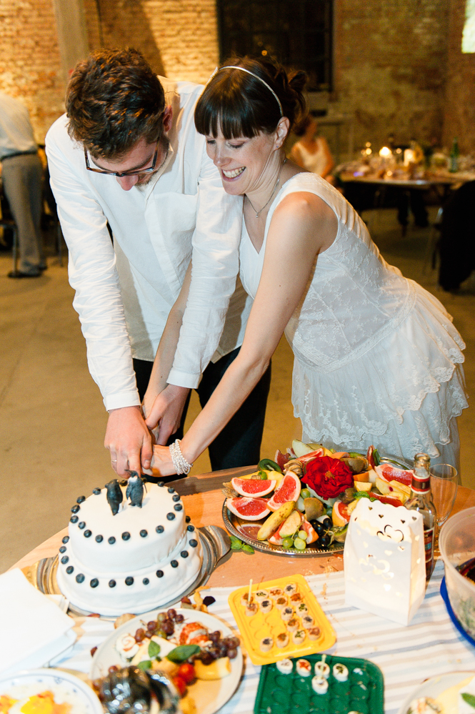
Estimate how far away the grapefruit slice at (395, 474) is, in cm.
139.0
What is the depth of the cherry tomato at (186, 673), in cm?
93.2
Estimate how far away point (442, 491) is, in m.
1.273
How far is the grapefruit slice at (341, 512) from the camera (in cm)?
127.8
